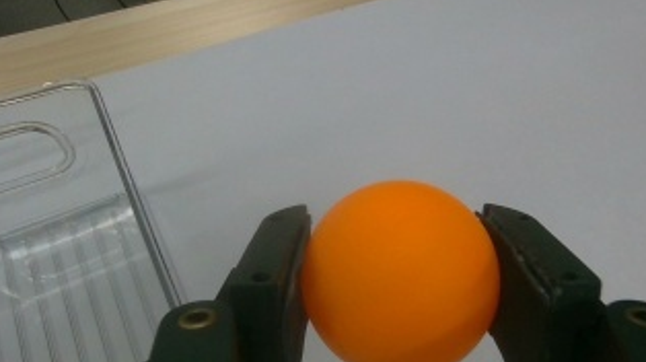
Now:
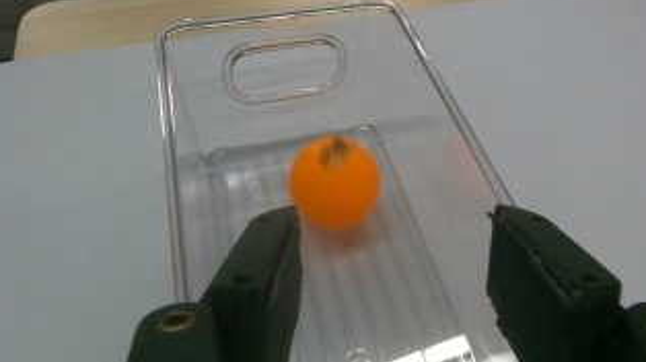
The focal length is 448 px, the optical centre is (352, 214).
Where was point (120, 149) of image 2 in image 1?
out of view
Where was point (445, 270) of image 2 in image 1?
hidden
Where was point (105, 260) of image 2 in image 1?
out of view
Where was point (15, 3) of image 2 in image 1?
out of view
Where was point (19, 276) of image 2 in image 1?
out of view
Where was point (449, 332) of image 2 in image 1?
out of view
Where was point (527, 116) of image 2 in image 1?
[297, 150]
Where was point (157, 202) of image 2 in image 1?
out of view
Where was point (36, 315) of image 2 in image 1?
out of view
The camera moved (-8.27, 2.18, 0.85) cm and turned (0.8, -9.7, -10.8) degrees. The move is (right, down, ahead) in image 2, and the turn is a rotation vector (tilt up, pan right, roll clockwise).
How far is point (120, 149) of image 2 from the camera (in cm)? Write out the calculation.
In image 1: out of view, so can't triangulate
Depth ~ 23.5 cm
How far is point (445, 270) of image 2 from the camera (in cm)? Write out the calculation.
In image 1: hidden, so can't triangulate
Depth ~ 20.4 cm
